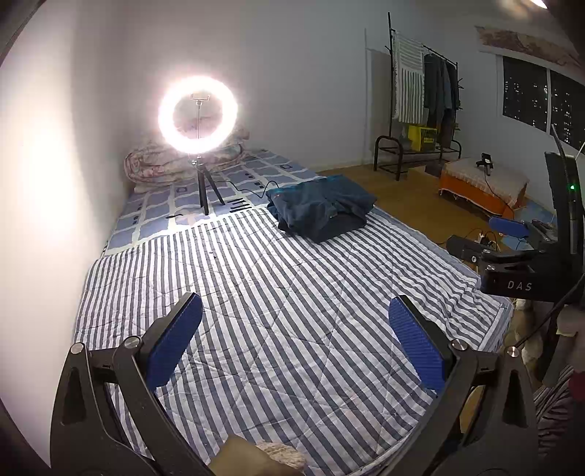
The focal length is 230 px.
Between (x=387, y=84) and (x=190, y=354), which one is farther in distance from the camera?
(x=387, y=84)

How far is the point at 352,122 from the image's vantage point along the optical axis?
2.186 m

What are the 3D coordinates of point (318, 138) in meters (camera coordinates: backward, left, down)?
(-2.104, -0.252, -0.927)

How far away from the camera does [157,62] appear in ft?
3.602

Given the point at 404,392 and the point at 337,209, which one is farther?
the point at 337,209

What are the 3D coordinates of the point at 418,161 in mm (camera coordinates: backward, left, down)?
(-2367, -1542, -858)

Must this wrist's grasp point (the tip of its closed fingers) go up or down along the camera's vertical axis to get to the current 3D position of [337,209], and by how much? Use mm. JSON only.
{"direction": "up", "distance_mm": 98}

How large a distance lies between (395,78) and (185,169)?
2.021 metres

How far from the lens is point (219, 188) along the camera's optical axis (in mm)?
1041

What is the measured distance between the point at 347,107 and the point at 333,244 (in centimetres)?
205.1

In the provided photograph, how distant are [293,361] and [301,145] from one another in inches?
79.96

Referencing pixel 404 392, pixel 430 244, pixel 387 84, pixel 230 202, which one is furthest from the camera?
pixel 387 84

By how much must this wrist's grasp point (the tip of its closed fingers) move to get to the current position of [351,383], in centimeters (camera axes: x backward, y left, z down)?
(-14.5, -8.9, 19.5)

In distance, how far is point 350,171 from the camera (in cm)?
223.7

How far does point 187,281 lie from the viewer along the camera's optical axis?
485mm

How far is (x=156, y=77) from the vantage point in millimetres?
1163

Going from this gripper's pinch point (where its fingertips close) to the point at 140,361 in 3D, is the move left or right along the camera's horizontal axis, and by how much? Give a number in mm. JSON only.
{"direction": "left", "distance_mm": 57}

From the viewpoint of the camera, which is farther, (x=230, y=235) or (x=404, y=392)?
(x=230, y=235)

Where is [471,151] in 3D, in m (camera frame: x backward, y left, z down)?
(-2.417, -2.659, -1.189)

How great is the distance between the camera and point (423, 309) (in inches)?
14.72

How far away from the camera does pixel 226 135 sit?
2.431 feet

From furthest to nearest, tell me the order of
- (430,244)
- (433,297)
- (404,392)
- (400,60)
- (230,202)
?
(400,60), (230,202), (430,244), (433,297), (404,392)

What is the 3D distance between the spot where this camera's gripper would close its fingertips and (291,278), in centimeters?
35.7

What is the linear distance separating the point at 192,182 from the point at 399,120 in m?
1.981

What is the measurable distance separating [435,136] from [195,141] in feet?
8.667

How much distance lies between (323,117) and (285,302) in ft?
6.752

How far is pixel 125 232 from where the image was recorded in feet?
2.413
